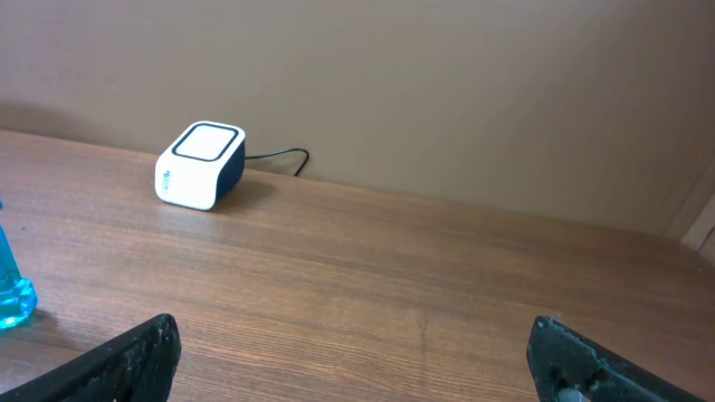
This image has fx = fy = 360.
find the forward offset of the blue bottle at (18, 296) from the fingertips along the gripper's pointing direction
6.0 in.
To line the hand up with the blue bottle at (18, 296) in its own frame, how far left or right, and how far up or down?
Shift 10.5 in left and 4.6 in down.
